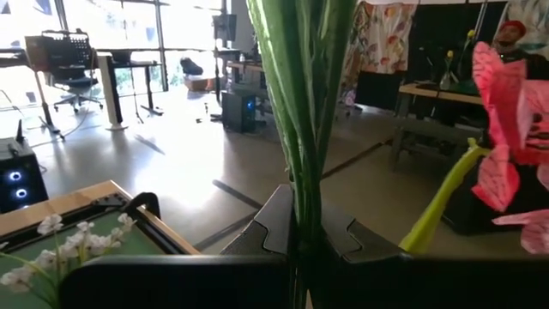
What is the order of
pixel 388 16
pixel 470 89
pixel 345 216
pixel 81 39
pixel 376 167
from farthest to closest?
pixel 388 16
pixel 81 39
pixel 376 167
pixel 470 89
pixel 345 216

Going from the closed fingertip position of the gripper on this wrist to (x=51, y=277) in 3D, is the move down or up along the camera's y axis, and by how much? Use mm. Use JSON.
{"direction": "down", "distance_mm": 169}

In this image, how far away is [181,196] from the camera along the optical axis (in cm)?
224.3

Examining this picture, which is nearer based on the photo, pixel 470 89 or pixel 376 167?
pixel 470 89

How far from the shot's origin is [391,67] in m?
4.471

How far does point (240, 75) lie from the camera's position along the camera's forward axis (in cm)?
381.9

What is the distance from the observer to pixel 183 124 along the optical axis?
3.887 m

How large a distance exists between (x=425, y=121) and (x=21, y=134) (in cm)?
321.2

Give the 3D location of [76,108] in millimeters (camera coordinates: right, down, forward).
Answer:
(-2764, -612, 3893)

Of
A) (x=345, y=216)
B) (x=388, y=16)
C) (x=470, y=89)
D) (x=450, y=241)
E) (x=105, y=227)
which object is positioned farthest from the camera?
(x=388, y=16)

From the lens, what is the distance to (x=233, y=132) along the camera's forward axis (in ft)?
12.073

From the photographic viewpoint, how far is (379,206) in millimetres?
2267

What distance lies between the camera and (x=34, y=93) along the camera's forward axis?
356.5 cm

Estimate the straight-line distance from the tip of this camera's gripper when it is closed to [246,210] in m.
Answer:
2.048

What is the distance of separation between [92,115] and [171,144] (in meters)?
1.616

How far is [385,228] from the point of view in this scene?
78.53 inches

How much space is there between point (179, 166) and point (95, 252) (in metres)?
2.360

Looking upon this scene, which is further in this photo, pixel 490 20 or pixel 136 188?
pixel 490 20

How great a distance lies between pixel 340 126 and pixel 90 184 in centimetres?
318.7

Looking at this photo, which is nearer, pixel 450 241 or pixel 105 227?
pixel 105 227

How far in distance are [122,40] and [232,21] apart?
68.49 inches

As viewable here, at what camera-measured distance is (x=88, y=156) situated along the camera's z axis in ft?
9.337

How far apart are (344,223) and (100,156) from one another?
3.316m

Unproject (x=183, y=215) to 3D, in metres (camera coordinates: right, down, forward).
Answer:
(-0.652, 0.458, 2.028)

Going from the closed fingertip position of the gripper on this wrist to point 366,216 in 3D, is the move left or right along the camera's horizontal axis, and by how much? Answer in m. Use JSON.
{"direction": "right", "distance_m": 0.706}

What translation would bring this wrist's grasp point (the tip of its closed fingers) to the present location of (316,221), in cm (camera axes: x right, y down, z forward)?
(0.1, 0.0, -3.3)

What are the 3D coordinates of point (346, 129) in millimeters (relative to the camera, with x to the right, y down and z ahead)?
(1089, -335, 4090)
